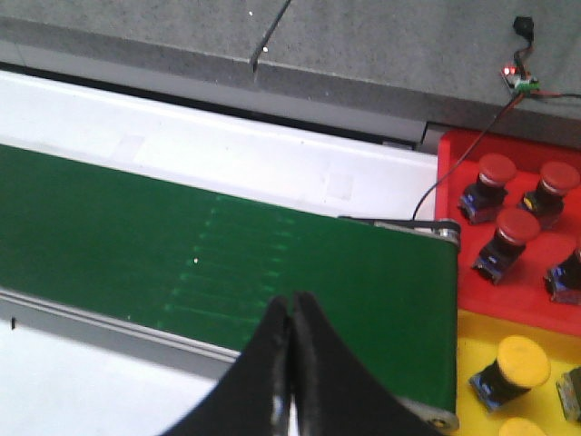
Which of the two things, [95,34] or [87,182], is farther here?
[95,34]

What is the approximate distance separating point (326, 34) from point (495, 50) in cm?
21.5

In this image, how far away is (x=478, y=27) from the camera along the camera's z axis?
60.8cm

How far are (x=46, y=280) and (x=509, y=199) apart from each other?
497 millimetres

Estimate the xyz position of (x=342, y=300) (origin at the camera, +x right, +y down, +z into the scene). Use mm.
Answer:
(46, 77, 370)

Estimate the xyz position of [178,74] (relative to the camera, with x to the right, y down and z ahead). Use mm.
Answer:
(-143, -174, 589)

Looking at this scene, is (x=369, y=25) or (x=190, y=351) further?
(x=369, y=25)

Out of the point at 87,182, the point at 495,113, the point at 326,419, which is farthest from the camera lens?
the point at 495,113

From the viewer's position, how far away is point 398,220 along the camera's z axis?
43.3 centimetres

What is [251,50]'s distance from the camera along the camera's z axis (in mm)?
559

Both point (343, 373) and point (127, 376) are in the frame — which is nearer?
point (343, 373)

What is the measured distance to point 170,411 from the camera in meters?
0.377

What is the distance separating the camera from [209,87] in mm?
604

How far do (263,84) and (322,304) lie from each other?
314 millimetres

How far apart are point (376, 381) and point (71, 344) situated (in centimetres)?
41.1

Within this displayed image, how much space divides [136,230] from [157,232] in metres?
0.020

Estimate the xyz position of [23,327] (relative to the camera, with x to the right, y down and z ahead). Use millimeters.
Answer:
(-248, 112, 423)

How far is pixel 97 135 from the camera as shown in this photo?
0.592m

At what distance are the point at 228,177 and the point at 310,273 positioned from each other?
0.213m

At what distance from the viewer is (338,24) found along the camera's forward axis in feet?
1.971

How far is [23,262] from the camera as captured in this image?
384mm

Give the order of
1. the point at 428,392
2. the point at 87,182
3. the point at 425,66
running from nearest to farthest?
the point at 428,392
the point at 87,182
the point at 425,66

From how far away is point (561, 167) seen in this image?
0.462 meters
